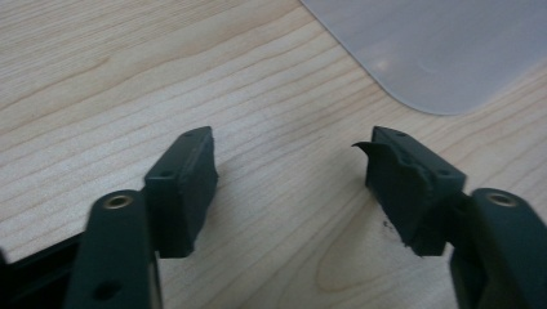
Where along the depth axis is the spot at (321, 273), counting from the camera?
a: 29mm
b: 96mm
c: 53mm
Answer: b: 96mm
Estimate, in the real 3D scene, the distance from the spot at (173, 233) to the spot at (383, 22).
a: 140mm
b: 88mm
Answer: a: 140mm
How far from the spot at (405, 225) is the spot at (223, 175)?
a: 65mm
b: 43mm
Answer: a: 65mm
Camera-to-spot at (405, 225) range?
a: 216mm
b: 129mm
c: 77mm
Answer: c: 77mm
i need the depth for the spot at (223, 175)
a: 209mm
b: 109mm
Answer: b: 109mm
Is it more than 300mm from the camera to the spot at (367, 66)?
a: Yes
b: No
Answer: b: No
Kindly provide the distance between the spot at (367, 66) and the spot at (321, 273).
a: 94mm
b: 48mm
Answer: a: 94mm
